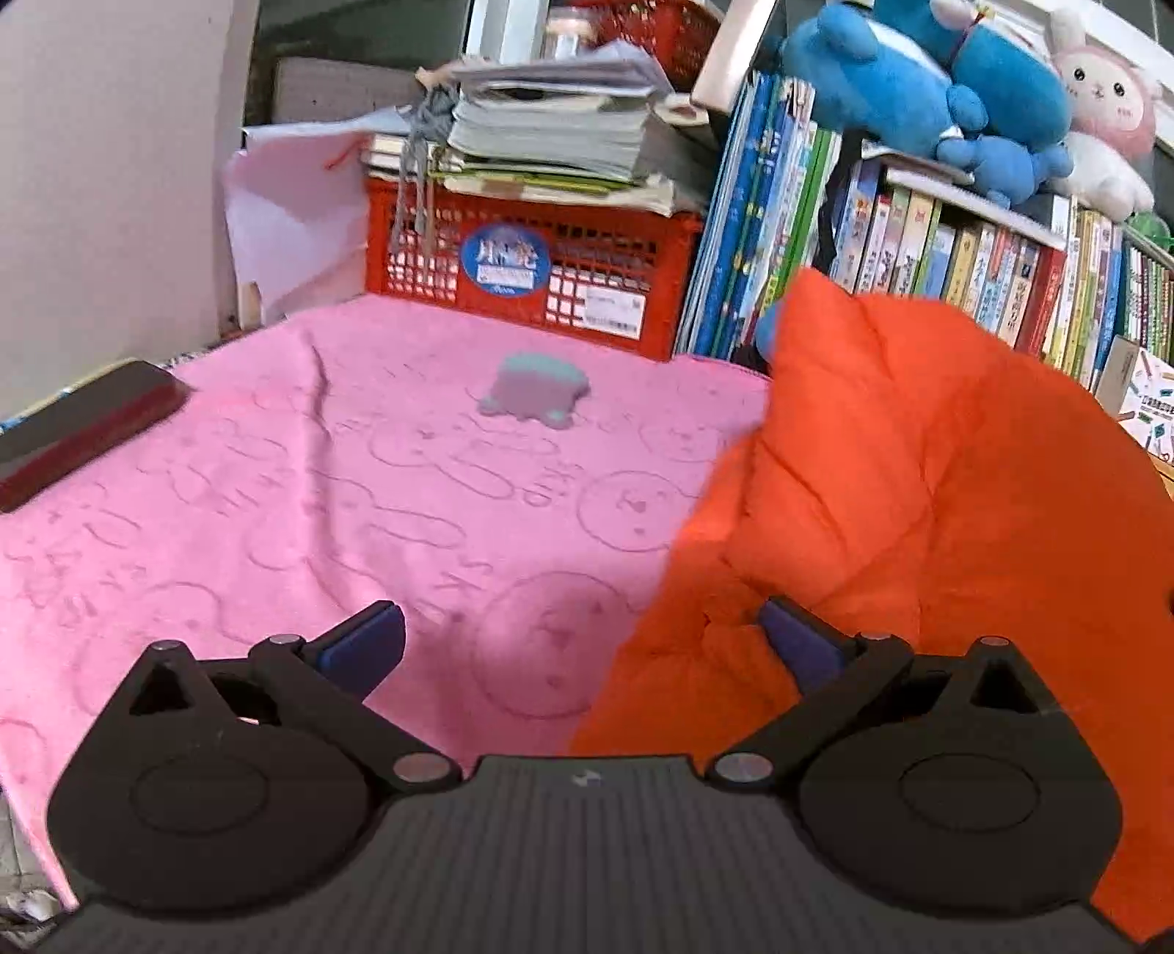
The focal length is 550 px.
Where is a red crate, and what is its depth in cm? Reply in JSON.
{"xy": [529, 272], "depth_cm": 51.7}
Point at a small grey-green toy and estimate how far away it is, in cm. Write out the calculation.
Position in the image: (535, 387)
Edges: (494, 380), (581, 398)
Span in the image = √((581 - 494)² + (398 - 380)²) = 89 px
True span ≈ 6.2 cm
Depth = focal length · true span / span in the image = 550 · 6.2 / 89 = 38.3 cm
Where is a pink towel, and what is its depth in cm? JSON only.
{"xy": [256, 514], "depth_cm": 22.9}
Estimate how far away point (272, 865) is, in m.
0.04
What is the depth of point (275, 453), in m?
0.27
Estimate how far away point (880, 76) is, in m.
0.33
